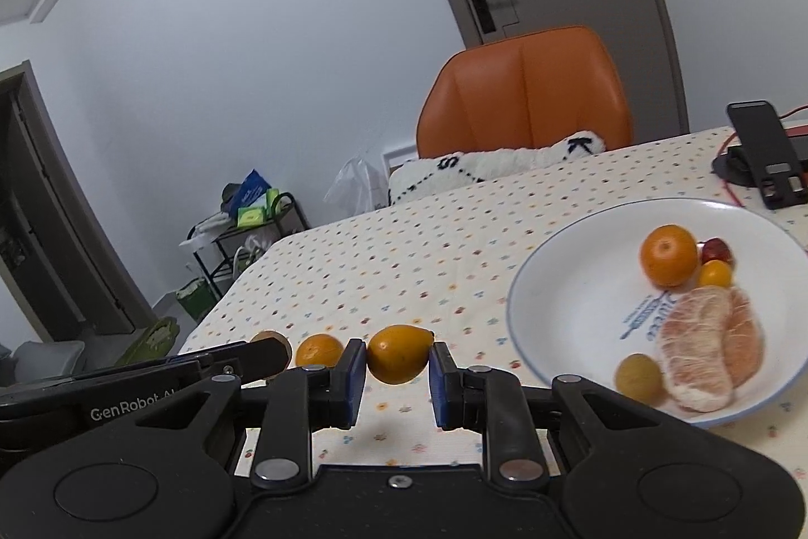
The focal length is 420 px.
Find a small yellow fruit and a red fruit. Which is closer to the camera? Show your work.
Small yellow fruit: at (398, 349), depth ≈ 13.4 cm
Red fruit: at (714, 248), depth ≈ 22.4 cm
Compare the depths: 13.4 < 22.4
Closer to the camera: small yellow fruit
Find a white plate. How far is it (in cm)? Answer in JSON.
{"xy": [575, 296], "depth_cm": 27.3}
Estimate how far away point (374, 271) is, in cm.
44.0
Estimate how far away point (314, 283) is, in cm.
46.6
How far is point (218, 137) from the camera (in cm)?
193.0
